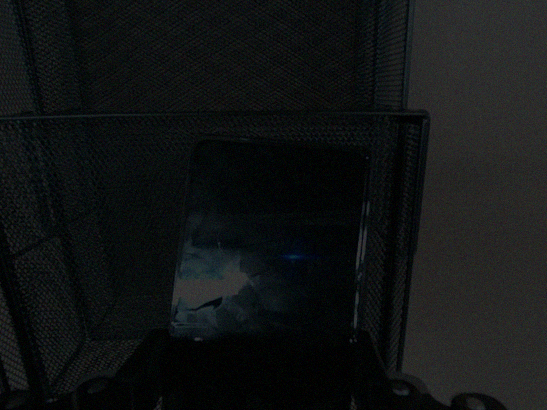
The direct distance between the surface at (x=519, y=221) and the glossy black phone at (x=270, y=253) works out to 33.4 cm.
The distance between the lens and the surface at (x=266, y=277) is 14.6 cm.
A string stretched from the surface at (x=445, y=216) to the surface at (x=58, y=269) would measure 34.4 cm.
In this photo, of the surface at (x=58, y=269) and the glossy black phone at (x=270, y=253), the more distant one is the surface at (x=58, y=269).
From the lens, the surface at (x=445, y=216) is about 36.4 cm away.
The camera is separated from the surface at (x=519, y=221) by 36.7 cm.
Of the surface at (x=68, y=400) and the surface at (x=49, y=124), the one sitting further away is the surface at (x=49, y=124).
